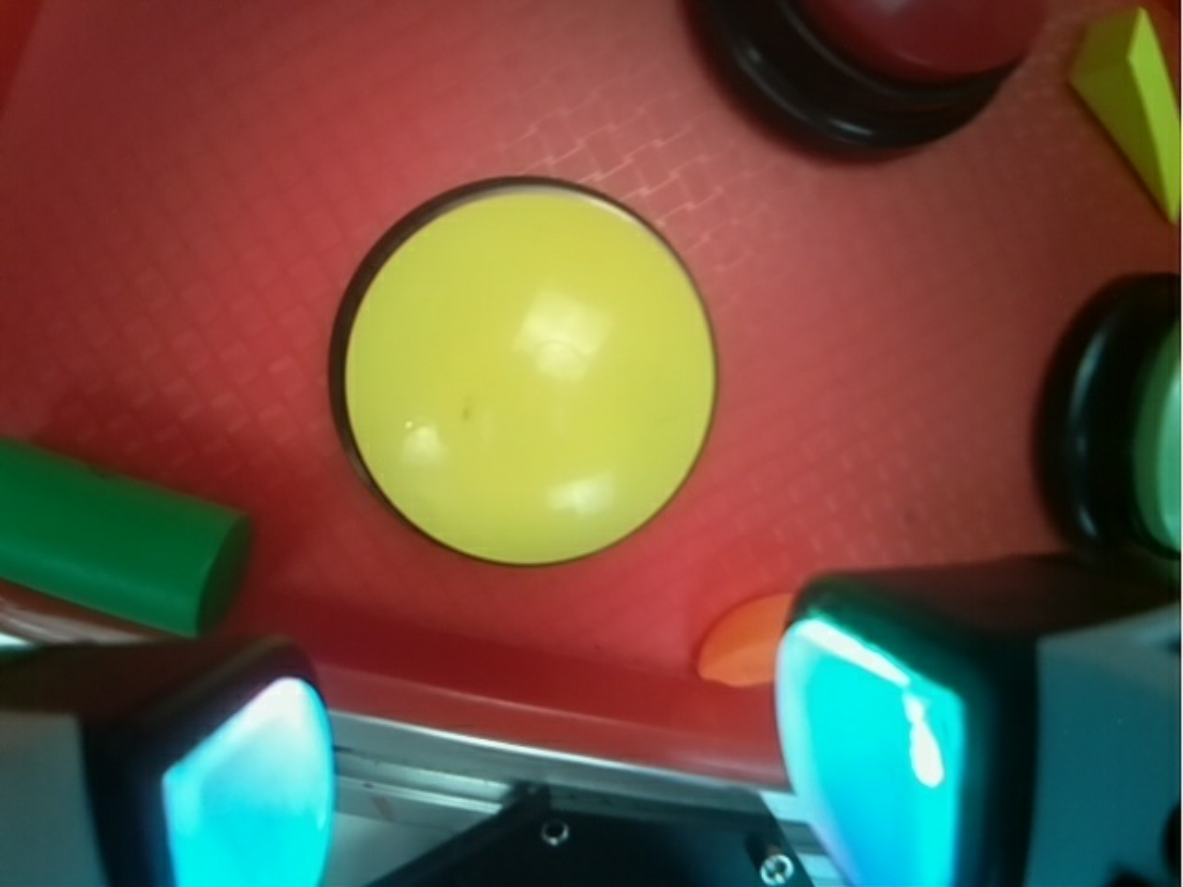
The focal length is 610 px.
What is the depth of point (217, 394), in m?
0.14
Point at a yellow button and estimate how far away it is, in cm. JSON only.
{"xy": [527, 370], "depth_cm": 11.1}
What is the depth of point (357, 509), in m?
0.15
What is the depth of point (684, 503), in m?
0.16
